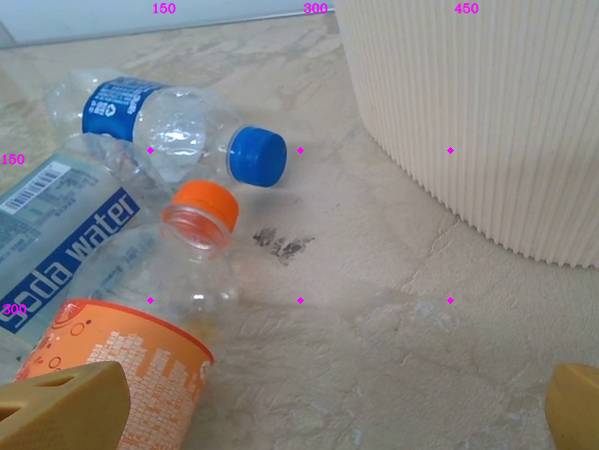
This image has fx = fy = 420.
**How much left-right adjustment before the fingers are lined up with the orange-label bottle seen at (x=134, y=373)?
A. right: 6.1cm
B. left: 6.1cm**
B

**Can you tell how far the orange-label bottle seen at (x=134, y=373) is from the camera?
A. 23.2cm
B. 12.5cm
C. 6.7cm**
B

